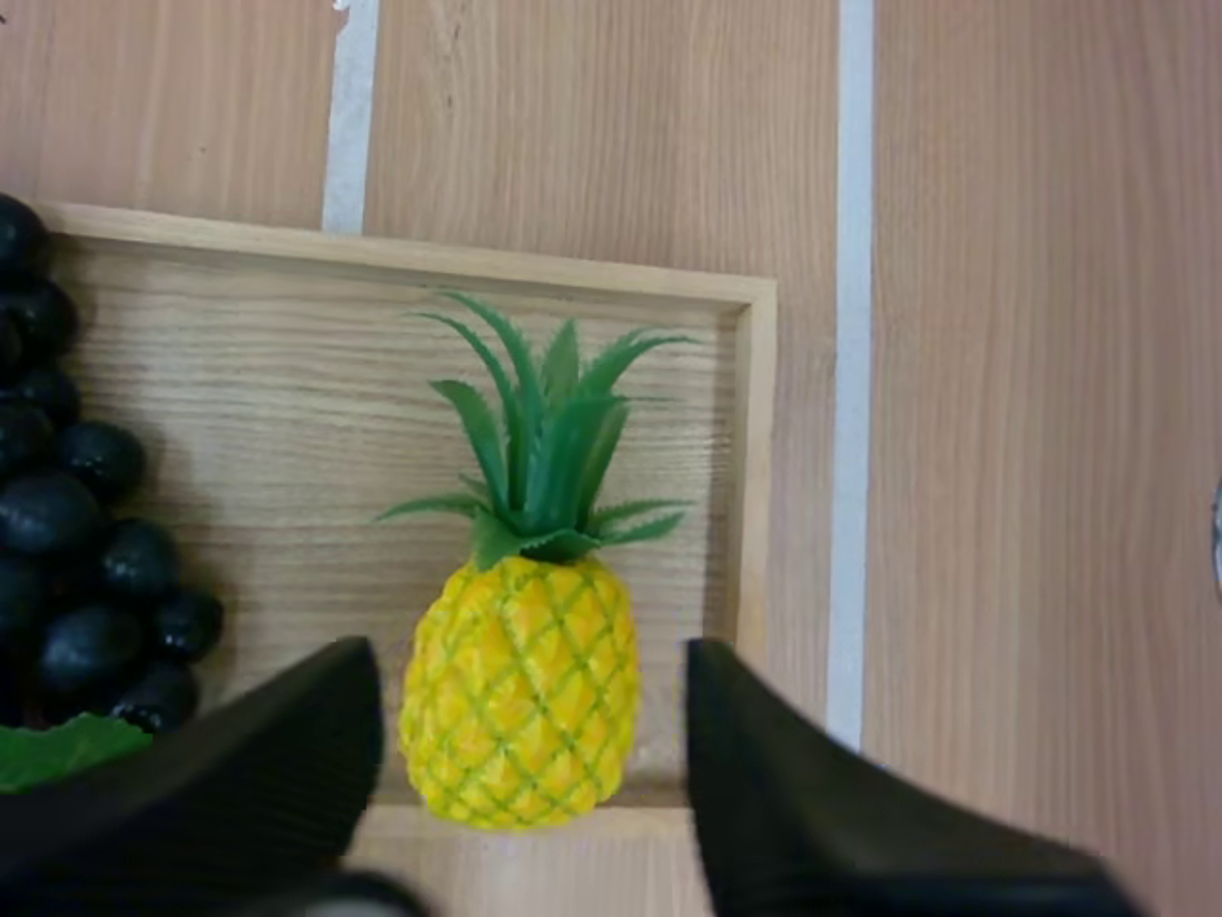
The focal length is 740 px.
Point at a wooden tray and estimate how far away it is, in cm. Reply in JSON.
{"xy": [270, 362], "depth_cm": 21.1}
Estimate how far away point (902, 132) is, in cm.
25.0
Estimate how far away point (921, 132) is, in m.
0.251
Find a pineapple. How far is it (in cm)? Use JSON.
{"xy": [524, 669], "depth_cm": 16.1}
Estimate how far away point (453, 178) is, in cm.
23.0
